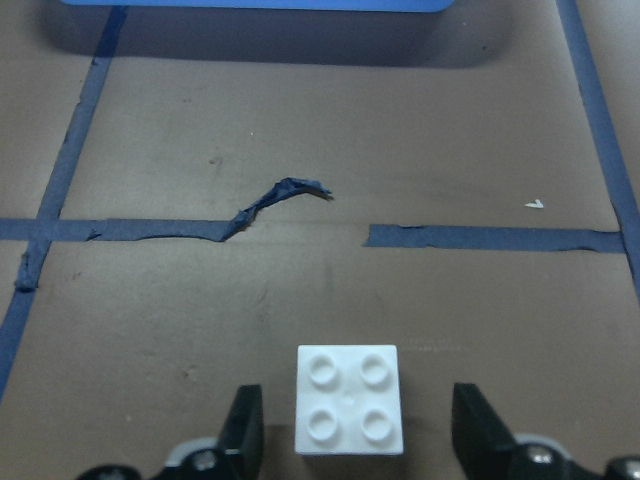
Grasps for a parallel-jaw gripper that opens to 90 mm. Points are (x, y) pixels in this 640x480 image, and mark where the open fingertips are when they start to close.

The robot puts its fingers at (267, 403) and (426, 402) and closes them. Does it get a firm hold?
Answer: Yes

